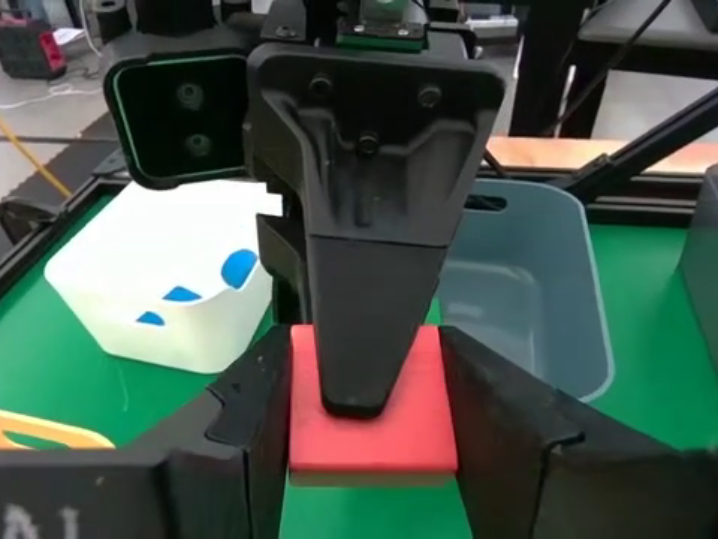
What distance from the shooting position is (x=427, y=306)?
97 millimetres

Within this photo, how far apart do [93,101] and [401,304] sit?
354.0 cm

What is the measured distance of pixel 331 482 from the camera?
0.09 meters

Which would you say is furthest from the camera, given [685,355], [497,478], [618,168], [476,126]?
[618,168]

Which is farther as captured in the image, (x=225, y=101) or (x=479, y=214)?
(x=479, y=214)

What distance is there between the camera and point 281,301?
196 millimetres

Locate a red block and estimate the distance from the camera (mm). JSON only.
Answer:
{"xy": [373, 446], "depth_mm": 86}

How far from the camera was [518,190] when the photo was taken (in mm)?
378

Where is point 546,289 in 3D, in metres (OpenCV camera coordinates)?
(0.140, 0.015, 0.378)

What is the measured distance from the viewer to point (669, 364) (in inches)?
13.55

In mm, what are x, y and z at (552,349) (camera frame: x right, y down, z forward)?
(128, 54, 335)

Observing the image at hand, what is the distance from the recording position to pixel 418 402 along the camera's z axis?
92mm

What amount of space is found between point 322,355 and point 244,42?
3.90 inches

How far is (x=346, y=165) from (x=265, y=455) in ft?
0.22

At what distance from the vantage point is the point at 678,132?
40.4cm

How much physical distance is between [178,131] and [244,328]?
0.704 ft

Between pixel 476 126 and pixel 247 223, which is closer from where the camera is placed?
pixel 476 126

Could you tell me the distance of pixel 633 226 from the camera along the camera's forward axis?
459 millimetres
